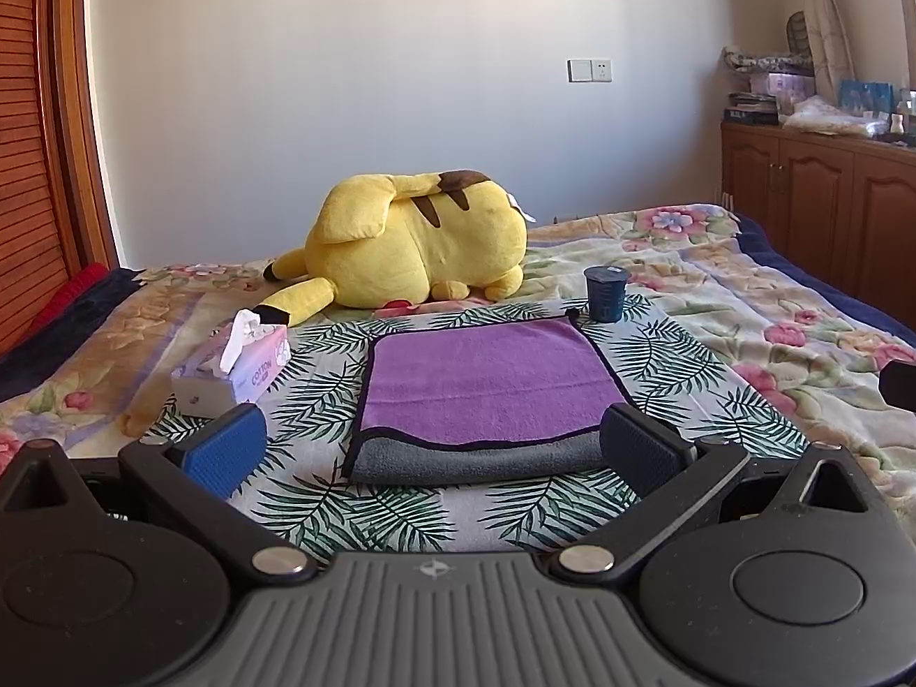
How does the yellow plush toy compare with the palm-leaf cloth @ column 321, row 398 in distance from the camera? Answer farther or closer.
farther
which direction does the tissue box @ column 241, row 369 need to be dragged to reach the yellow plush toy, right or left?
right
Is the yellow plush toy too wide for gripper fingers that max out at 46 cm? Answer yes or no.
No.
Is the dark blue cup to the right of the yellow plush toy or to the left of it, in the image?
right
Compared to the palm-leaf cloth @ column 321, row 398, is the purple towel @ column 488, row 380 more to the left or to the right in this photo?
right
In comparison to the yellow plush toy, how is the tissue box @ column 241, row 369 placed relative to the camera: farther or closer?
closer
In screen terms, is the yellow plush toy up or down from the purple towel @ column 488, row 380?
up
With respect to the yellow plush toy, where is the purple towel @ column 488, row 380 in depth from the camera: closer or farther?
closer
